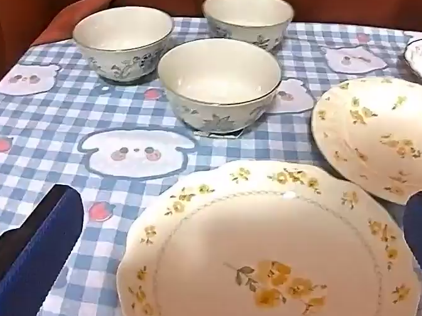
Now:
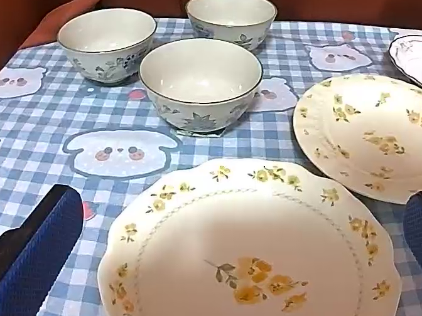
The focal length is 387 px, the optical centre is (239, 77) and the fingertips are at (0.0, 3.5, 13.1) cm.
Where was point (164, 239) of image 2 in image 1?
[183, 241]
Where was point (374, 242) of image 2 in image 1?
[393, 246]
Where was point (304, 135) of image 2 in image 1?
[324, 138]
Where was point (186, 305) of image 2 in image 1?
[205, 308]
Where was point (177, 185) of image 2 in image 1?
[196, 186]
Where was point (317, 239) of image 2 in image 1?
[336, 243]
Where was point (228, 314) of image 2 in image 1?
out of view
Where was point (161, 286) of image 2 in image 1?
[180, 289]
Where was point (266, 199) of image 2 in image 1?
[286, 201]
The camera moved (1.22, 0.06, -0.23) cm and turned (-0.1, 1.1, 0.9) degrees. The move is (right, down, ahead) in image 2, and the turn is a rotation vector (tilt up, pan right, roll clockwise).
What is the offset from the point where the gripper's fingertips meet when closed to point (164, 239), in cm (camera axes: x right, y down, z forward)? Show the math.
Match in image 1: (183, 241)
Lens distortion: too large to triangulate
Depth by eye: about 28.5 cm
Right of the camera: about -6.0 cm
Down from the camera: about 12.9 cm
Offset = (right, down, depth) - fingertips = (-6.0, 12.9, 28.5) - (0.0, 3.5, 13.1) = (-6.0, 9.4, 15.4) cm
Would the fingertips close on that exact spot? no
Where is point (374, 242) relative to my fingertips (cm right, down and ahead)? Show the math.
Match in image 1: (393, 246)
Lens distortion: too large to triangulate
Depth by eye: about 27.0 cm
Right of the camera: about 10.5 cm
Down from the camera: about 12.9 cm
Offset = (right, down, depth) - fingertips = (10.5, 12.9, 27.0) - (0.0, 3.5, 13.1) = (10.5, 9.4, 13.9) cm
Would the fingertips close on that exact spot? no
